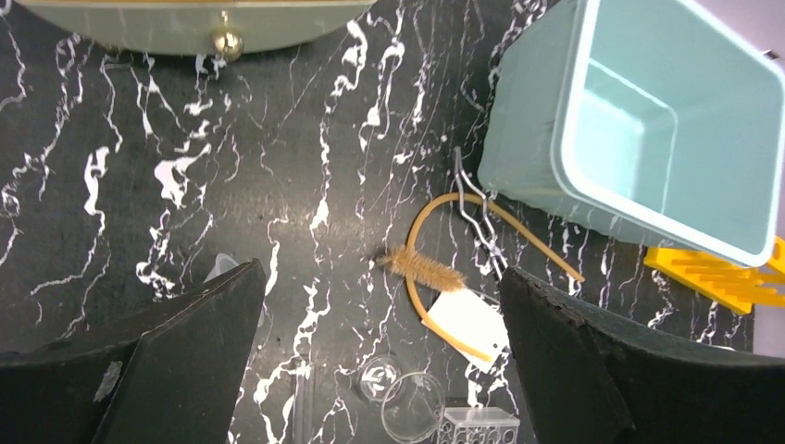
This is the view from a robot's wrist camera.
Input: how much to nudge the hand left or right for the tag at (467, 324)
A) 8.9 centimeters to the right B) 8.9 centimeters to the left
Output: A
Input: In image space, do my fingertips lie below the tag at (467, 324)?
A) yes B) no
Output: B
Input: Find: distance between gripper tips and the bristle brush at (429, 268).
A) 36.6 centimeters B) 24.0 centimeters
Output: B
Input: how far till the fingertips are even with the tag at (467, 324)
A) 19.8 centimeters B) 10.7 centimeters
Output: B
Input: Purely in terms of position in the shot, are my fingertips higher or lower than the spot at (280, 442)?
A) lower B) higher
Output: B
